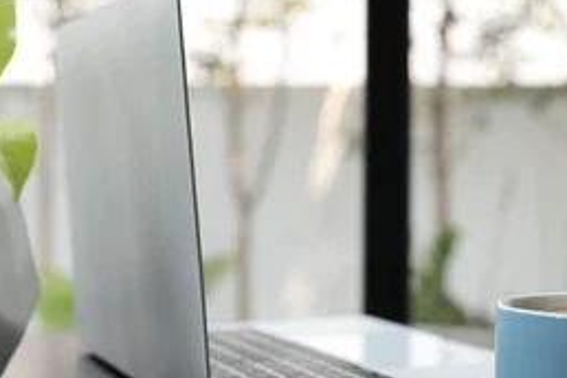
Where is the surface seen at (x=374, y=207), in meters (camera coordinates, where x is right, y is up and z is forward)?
(0.13, -0.03, 1.81)

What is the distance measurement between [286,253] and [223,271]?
10cm

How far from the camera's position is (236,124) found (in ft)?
5.91

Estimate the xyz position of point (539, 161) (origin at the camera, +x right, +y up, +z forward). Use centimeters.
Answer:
(38, 4, 184)

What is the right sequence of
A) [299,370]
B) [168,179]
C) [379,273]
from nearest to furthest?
[168,179]
[299,370]
[379,273]

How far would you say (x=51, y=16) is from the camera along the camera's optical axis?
1.67 m

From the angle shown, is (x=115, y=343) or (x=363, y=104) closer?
(x=115, y=343)

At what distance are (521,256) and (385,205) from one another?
0.22m

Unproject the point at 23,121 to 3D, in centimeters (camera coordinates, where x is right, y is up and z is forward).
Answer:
(-21, 5, 100)

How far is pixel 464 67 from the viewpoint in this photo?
6.11 feet

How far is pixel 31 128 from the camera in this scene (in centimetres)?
100

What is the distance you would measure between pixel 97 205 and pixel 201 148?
733mm

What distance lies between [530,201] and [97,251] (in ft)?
3.05

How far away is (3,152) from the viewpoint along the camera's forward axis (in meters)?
0.98

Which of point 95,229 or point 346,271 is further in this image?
point 346,271

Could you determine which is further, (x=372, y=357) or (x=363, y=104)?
(x=363, y=104)

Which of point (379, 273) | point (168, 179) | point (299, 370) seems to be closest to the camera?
point (168, 179)

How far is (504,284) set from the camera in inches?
73.4

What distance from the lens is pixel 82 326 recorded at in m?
1.17

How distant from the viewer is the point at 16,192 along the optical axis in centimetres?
99

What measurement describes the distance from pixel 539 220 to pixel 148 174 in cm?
107

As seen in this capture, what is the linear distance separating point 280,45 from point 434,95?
0.81 feet

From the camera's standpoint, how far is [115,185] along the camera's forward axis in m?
0.98
